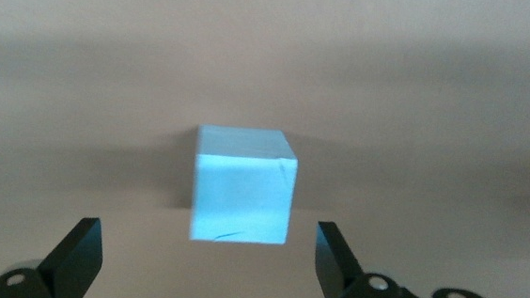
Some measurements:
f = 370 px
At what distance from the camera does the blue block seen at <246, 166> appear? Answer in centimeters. ~20.5 cm
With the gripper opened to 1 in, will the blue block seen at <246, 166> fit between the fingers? No
